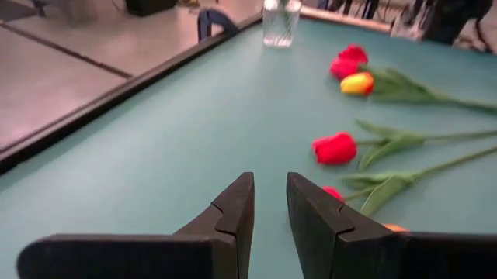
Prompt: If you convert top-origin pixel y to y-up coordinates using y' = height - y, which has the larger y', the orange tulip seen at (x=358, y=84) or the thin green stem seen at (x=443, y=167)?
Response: the orange tulip

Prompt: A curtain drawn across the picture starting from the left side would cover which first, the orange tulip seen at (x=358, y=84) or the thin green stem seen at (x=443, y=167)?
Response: the orange tulip

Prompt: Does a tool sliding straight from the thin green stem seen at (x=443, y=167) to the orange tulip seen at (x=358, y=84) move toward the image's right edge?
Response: no

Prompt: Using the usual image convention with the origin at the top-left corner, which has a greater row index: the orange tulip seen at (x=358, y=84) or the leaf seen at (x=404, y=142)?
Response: the leaf

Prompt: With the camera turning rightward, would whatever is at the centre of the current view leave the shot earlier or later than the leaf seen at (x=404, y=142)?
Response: earlier

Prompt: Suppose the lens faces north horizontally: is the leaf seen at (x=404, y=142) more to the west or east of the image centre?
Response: east

